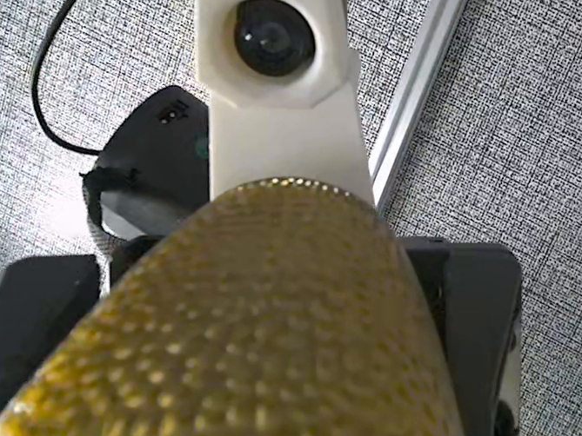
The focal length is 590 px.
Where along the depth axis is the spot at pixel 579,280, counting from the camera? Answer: The depth is 646 mm.
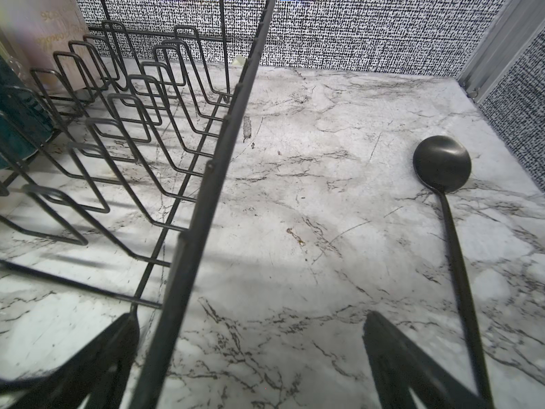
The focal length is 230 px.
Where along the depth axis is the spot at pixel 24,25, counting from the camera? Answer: The depth is 172 mm.
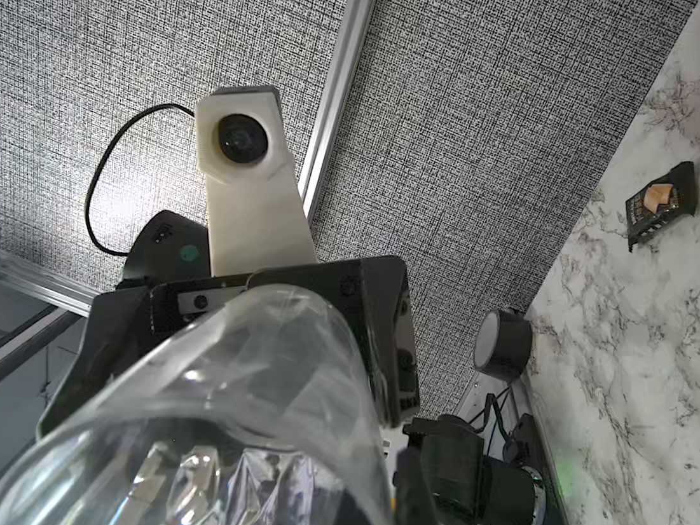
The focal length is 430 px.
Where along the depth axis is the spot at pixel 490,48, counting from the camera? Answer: The depth is 578 mm.
